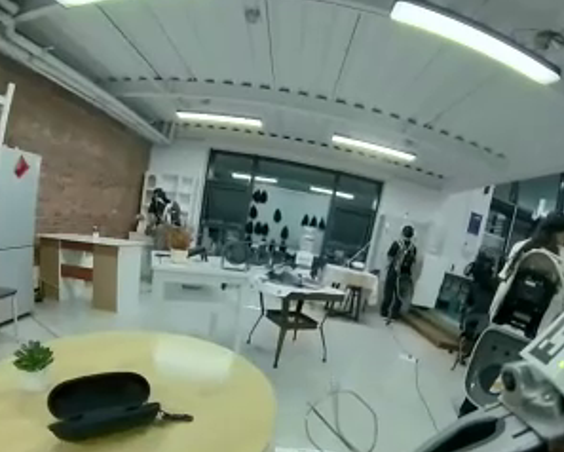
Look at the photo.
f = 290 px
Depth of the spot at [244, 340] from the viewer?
~2.47 m
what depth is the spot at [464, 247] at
~4.76 m
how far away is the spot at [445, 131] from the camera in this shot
~3.51 m
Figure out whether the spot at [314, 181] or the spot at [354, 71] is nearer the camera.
the spot at [354, 71]
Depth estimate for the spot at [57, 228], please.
~3.30 m
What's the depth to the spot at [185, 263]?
~1.69 m
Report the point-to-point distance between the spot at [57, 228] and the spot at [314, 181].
~3.70 m
